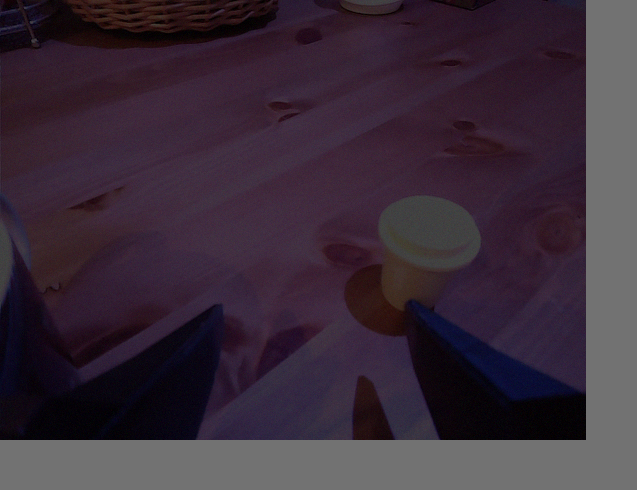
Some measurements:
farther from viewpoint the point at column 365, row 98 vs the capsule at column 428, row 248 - the point at column 365, row 98
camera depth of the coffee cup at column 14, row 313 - 0.09 m
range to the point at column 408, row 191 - 0.23 m
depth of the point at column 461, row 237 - 0.15 m
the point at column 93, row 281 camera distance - 0.18 m
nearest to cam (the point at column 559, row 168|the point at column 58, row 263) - the point at column 58, row 263
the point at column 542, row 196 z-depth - 0.23 m
